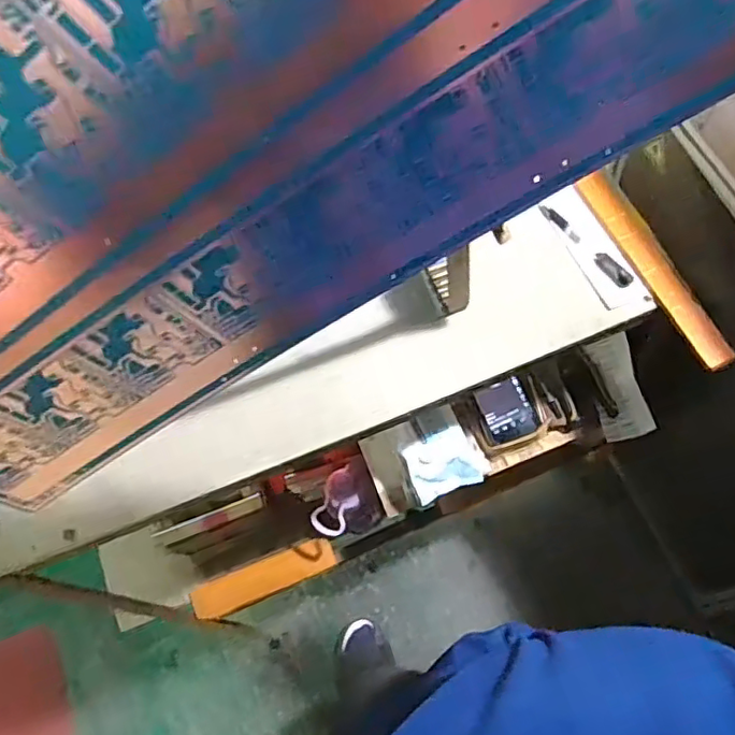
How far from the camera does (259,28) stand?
0.199 meters

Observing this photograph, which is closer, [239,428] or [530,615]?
[239,428]

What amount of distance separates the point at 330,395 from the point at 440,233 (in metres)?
0.470

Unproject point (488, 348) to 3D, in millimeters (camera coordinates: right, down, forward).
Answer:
(141, -19, 717)

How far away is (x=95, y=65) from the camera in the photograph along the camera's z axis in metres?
0.202

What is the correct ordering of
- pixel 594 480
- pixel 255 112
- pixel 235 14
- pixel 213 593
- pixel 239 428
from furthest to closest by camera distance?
pixel 594 480, pixel 213 593, pixel 239 428, pixel 255 112, pixel 235 14

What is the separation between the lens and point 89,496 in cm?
64.8

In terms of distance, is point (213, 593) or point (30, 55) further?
point (213, 593)

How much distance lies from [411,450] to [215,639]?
2.695 feet

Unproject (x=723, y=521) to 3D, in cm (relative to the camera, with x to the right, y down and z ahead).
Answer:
(66.3, 28.9, 109.1)

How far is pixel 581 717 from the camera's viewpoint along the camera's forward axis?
11.61 inches

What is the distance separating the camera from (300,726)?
4.301ft

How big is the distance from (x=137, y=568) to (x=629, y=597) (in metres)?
1.006

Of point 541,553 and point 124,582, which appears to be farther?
point 541,553

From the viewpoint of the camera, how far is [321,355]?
2.406ft

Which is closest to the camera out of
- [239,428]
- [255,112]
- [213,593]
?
[255,112]

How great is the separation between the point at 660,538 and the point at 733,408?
0.388 metres

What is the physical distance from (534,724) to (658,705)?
2.45 inches

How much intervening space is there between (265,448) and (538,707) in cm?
44.5

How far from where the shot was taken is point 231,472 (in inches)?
26.78

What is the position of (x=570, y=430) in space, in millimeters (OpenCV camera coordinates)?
(299, 95, 895)

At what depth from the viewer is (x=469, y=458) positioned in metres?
0.837

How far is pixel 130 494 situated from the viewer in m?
0.656
